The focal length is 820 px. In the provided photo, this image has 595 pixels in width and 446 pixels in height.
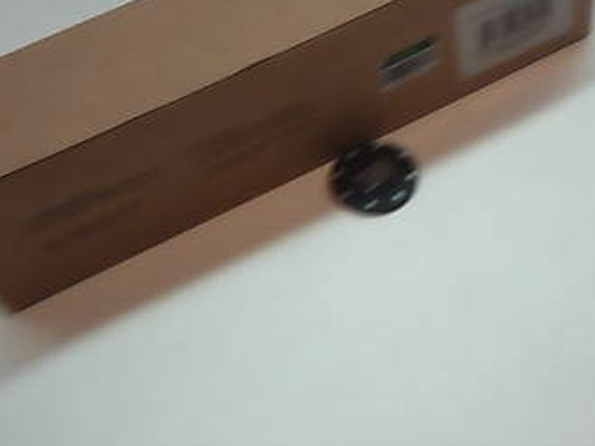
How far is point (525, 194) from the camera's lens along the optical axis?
1.100ft

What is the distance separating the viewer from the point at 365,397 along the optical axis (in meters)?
0.30

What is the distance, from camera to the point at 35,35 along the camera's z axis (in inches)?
17.89

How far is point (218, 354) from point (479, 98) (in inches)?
6.48

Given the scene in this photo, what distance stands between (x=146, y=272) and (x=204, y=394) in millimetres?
64

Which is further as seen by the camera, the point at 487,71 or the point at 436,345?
the point at 487,71

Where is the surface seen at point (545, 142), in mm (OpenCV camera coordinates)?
(107, -35, 350)

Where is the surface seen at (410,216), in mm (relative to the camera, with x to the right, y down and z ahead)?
(47, -3, 340)

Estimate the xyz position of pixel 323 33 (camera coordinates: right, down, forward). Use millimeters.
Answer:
(10, -72, 317)

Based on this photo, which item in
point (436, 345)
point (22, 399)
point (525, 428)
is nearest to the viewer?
point (525, 428)

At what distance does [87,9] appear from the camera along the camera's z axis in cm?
45.9

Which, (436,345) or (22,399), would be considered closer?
(436,345)

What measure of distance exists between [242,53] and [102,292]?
0.11 metres

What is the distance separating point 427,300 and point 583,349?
6.1 centimetres

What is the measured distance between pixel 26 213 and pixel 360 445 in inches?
5.89

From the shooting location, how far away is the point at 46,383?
0.33m

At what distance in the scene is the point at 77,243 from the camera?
338 millimetres

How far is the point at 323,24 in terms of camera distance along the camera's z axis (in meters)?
0.32

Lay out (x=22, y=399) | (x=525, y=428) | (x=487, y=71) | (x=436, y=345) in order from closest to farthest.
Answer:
(x=525, y=428) → (x=436, y=345) → (x=22, y=399) → (x=487, y=71)

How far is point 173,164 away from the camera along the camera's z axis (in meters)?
0.33

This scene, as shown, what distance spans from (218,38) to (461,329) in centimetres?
14.5

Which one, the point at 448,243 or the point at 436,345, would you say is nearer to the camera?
the point at 436,345

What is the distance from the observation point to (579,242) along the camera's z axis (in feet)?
1.04
